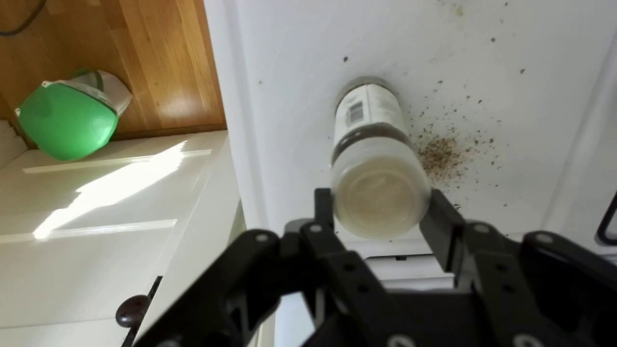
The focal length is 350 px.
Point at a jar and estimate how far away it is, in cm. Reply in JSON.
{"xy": [378, 162], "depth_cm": 15.4}
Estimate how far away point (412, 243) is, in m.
0.332
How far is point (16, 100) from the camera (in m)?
1.309
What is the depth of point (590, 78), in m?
0.248
